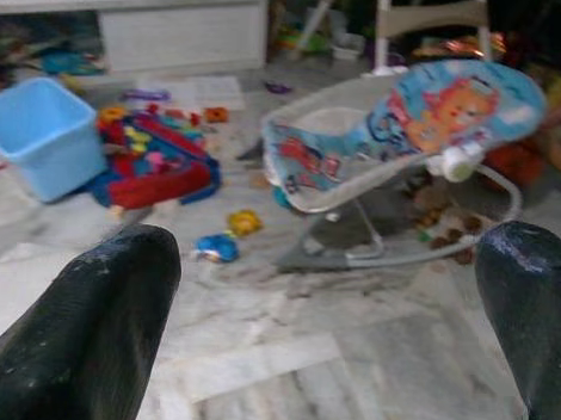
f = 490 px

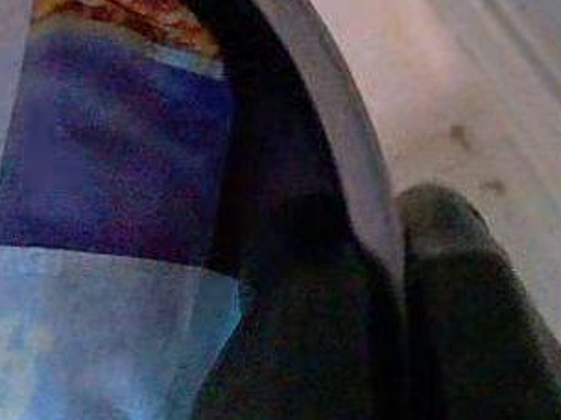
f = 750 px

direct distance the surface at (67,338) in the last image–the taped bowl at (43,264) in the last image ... 0.4 inches
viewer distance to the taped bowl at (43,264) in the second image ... 4.0 inches
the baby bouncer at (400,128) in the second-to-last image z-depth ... 48.3 inches
